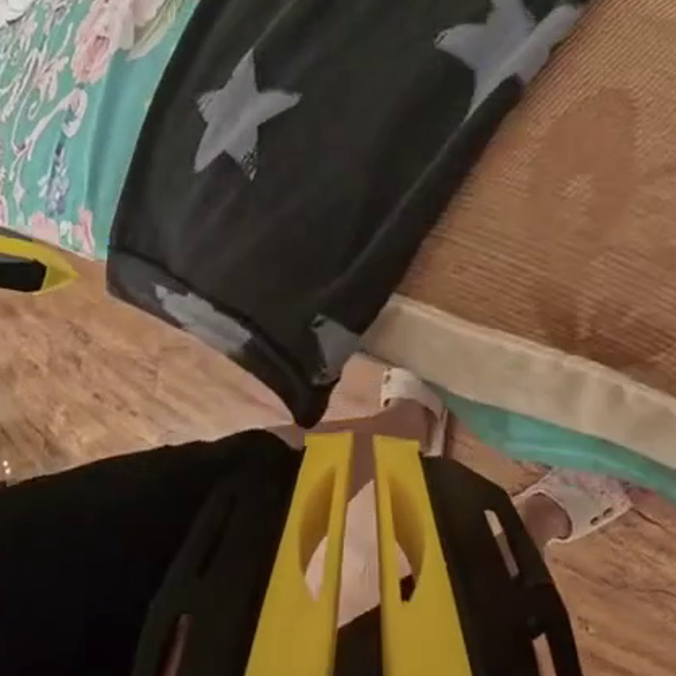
By my estimate, the spot at pixel <611, 221> is 15cm from the camera.
The spot at pixel <482, 342> lies at a distance from the spot at pixel <631, 211> of about 8cm.
The camera is separated from the spot at pixel <633, 658> by 54cm.
